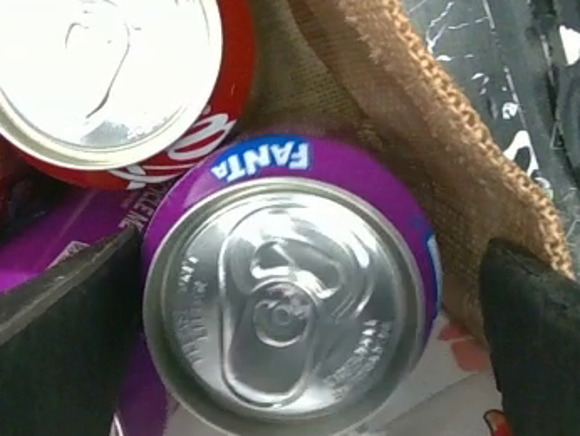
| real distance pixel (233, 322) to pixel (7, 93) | 6.7cm |
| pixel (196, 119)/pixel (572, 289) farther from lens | pixel (196, 119) |
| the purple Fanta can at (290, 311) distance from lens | 12.5cm |
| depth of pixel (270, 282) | 12.4cm |
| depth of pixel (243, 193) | 12.3cm |
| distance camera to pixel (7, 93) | 13.7cm |
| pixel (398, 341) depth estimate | 12.7cm |
